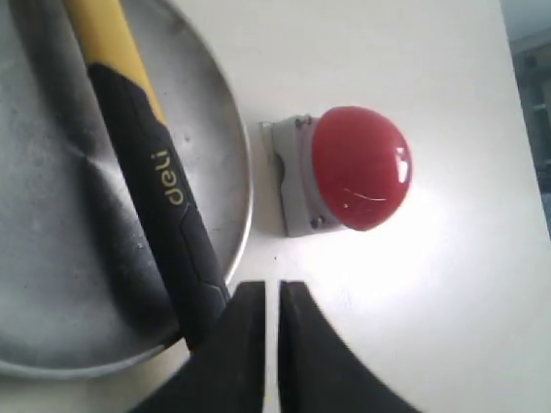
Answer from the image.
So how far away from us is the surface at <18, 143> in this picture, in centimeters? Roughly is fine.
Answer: 21
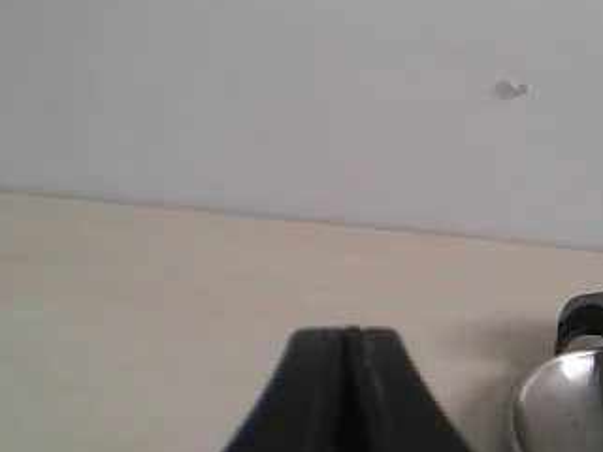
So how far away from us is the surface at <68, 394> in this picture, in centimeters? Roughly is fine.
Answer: 50
